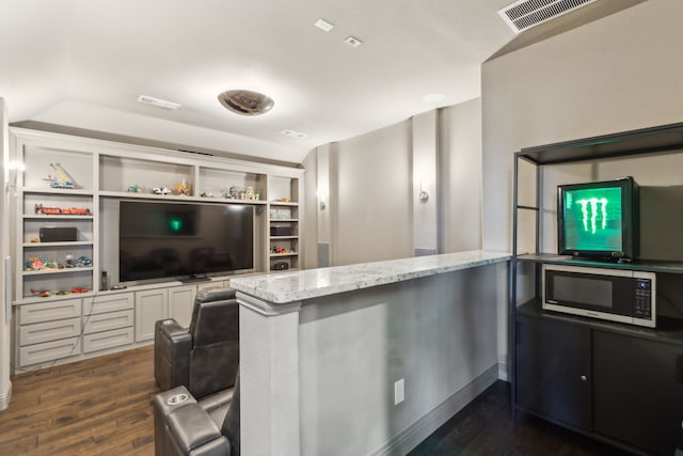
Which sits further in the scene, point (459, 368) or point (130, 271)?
point (130, 271)

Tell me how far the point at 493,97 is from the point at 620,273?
5.68ft

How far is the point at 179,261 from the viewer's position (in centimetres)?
437

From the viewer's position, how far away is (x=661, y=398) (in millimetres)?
1558

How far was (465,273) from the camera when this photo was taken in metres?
2.25

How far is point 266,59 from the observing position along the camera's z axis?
267 cm

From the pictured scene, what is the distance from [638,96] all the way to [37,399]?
5100mm

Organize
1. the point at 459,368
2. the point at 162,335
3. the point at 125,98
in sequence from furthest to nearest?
1. the point at 125,98
2. the point at 162,335
3. the point at 459,368

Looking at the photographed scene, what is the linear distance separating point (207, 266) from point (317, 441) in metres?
3.83

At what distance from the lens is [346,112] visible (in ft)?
13.0

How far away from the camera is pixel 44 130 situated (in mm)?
3549

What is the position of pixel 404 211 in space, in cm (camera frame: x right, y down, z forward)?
(88, -22, 431)

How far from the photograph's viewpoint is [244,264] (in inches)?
199

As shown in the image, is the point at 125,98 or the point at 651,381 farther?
the point at 125,98

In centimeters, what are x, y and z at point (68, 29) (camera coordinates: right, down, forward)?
(-192, -140, 220)

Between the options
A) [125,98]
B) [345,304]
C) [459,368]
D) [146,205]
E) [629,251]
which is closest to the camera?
[345,304]

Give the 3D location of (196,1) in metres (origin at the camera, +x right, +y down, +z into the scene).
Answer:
(-0.92, -1.43, 1.98)

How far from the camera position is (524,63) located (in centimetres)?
254

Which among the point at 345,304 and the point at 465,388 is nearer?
the point at 345,304

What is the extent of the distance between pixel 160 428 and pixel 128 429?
3.53ft

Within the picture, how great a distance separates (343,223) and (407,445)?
12.3 feet

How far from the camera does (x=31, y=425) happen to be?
7.48 feet

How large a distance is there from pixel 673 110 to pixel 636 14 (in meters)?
0.69
